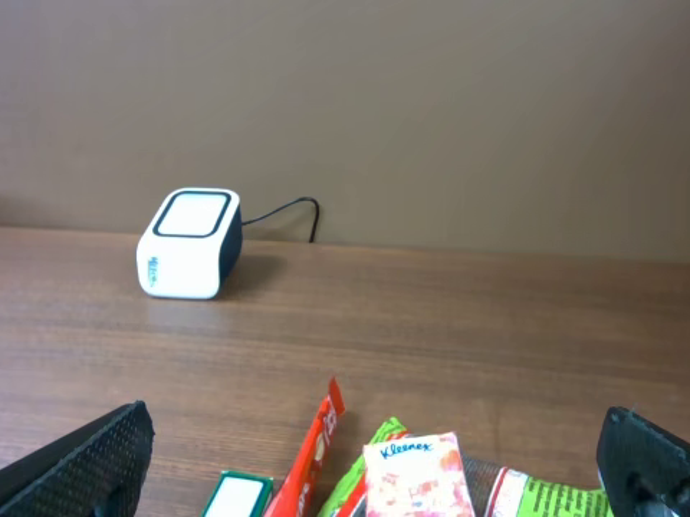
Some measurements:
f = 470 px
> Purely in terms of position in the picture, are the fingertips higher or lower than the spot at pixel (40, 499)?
higher
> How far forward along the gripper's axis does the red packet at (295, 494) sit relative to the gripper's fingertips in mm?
102 millimetres
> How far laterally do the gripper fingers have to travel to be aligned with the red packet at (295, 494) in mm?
left: 44 millimetres
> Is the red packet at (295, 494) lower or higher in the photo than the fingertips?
lower
